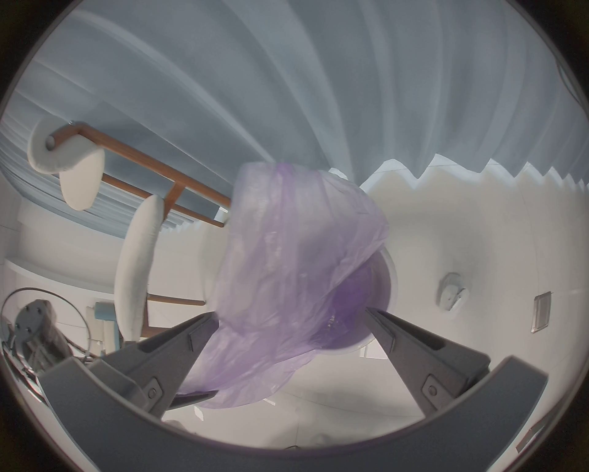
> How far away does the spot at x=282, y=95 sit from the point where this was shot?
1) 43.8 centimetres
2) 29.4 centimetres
2
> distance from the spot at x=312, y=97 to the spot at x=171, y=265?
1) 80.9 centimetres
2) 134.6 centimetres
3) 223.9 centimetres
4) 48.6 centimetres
2
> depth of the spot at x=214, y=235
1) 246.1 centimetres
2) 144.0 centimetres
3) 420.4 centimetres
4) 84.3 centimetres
4
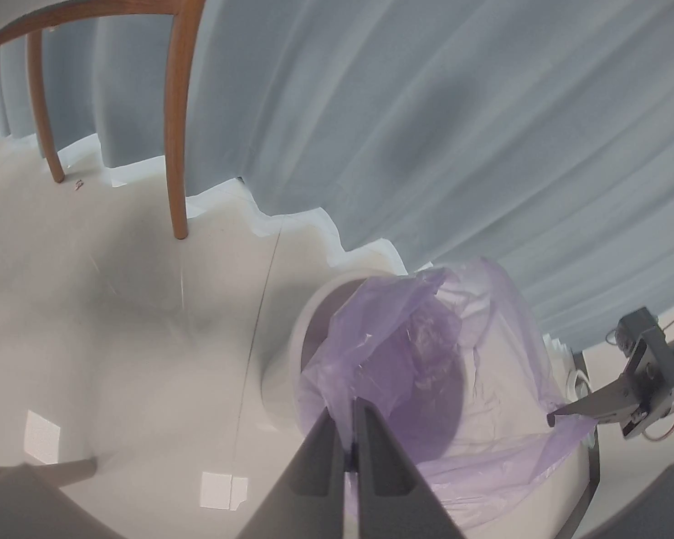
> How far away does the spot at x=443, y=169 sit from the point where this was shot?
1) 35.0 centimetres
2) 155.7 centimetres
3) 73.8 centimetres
1
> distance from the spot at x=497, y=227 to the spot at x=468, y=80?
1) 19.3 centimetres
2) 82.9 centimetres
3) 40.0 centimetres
3
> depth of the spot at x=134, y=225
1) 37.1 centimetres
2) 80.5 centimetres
1
